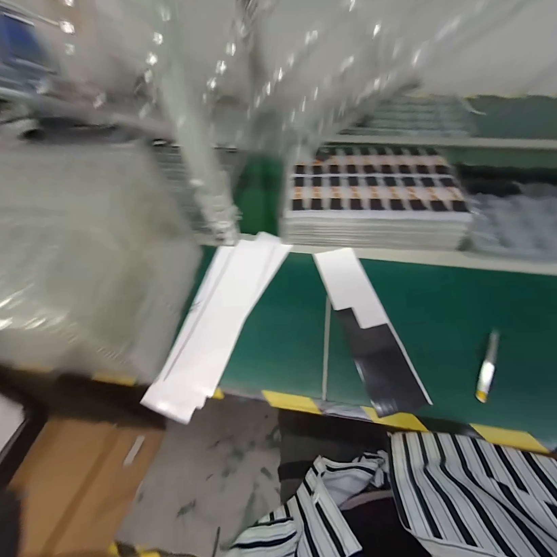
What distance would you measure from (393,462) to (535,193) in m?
0.769

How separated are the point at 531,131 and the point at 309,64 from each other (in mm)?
1005

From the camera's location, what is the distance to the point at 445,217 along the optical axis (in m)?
0.482

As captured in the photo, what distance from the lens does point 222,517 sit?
79.5 centimetres

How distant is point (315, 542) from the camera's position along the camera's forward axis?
22.8 cm

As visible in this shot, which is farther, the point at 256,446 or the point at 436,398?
the point at 256,446

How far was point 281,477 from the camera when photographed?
0.554 metres

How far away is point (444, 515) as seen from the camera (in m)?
0.213

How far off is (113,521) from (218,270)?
932 mm

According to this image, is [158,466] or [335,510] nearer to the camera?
[335,510]

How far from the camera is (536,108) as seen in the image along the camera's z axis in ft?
3.069

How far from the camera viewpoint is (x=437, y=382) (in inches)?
23.03

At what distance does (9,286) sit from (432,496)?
29.56 inches

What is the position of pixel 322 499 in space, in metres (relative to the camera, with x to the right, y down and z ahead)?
(0.045, 0.228, 0.260)

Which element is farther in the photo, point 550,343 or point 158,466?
point 158,466

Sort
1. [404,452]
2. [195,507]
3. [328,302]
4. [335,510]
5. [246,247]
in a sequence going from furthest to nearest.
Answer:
[195,507] > [246,247] > [328,302] > [404,452] > [335,510]

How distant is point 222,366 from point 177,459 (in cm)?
81.8

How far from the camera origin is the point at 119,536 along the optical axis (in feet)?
2.793

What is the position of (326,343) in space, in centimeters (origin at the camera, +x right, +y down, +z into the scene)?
(8.3, 11.3, 43.6)

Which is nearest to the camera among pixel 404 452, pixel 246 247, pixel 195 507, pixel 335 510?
pixel 335 510

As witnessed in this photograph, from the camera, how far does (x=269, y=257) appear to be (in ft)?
1.750

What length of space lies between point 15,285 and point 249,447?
35.81 inches

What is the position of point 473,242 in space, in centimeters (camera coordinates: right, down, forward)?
(39.1, -7.2, 50.6)
